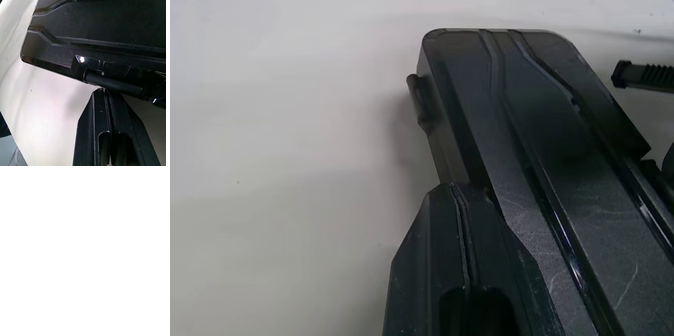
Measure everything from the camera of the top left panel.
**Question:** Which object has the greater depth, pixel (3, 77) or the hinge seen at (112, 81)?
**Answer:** pixel (3, 77)

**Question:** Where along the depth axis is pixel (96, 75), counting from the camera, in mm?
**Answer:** Roughly 78 mm from the viewpoint.

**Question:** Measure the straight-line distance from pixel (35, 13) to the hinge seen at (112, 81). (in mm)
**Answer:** Estimated: 99 mm.

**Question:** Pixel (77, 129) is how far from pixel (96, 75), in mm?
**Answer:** Straight line: 32 mm.

